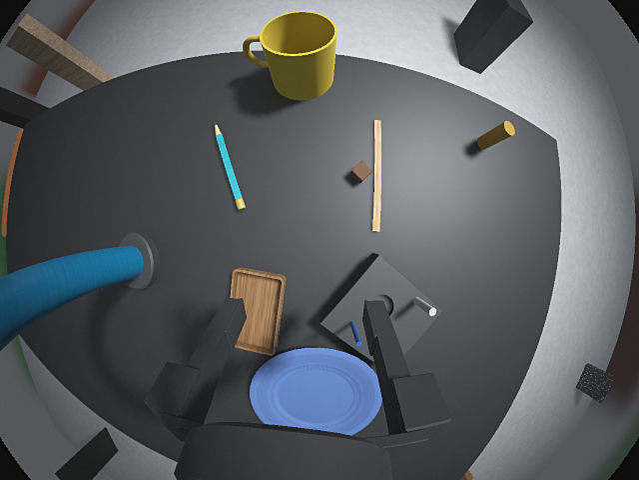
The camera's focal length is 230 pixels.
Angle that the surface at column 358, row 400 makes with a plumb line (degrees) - 69 deg
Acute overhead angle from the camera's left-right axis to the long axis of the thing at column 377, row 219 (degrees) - 87 deg
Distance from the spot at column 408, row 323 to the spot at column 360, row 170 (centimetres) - 20.0 cm
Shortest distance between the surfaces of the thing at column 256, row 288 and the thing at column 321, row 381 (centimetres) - 0.4 cm
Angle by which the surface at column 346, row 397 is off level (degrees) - 0 deg
